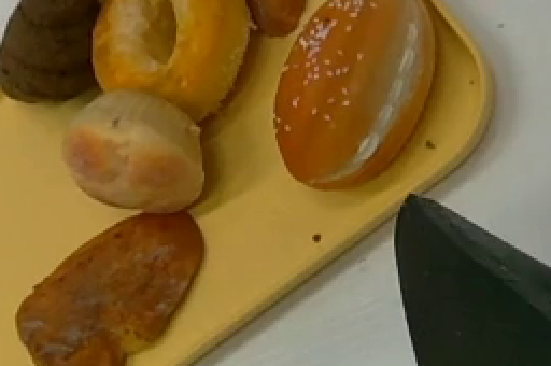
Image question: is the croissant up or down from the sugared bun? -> up
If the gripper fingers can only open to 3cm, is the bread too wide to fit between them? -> yes
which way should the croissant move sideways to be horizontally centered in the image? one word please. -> right
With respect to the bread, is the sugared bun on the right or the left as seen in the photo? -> right
